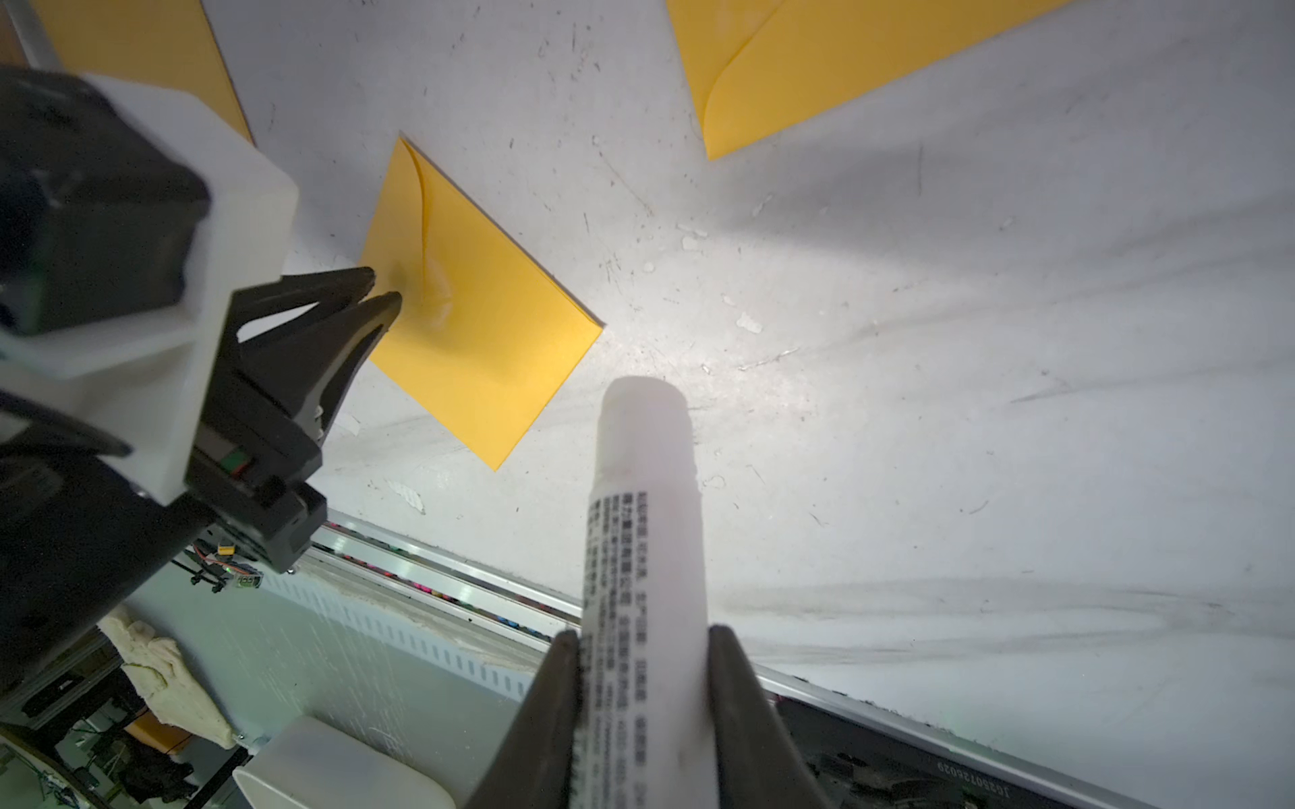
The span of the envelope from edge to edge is 11 cm.
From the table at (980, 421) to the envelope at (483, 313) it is 20 cm.
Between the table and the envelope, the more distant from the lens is the envelope.
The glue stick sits 9 cm from the camera.
